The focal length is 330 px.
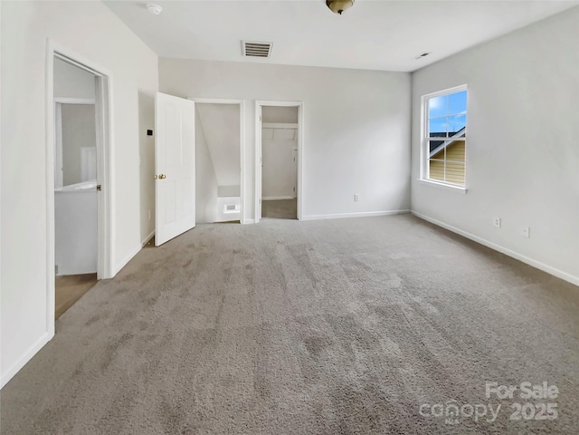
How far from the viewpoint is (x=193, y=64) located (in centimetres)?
500

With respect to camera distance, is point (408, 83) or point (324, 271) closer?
point (324, 271)

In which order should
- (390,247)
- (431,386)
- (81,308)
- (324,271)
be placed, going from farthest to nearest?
(390,247) → (324,271) → (81,308) → (431,386)

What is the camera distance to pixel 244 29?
3.69 meters

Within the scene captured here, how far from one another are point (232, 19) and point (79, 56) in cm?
159

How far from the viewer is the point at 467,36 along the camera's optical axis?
3.86 metres

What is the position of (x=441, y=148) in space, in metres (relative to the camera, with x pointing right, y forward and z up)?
(2.47, 5.26, 1.12)

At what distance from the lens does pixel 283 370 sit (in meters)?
1.85

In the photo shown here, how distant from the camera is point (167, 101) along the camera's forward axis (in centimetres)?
434

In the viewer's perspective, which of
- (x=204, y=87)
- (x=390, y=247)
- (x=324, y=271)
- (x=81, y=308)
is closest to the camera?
(x=81, y=308)

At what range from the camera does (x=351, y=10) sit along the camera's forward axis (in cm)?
317

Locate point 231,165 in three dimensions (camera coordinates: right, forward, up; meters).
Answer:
(-1.20, 6.68, 1.07)

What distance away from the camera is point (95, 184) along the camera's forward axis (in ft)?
12.5

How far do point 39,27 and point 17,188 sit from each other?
1.04 meters

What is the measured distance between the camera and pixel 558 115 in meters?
3.18

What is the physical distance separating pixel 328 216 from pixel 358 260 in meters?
2.16

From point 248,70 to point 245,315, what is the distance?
13.5 feet

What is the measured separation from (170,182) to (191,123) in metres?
1.10

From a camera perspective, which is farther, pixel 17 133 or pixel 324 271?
pixel 324 271

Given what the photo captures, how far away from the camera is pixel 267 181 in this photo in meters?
8.16

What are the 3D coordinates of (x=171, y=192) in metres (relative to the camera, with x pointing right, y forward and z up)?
(-1.63, 4.50, 0.34)

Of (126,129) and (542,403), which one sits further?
(126,129)

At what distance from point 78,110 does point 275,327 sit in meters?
4.02
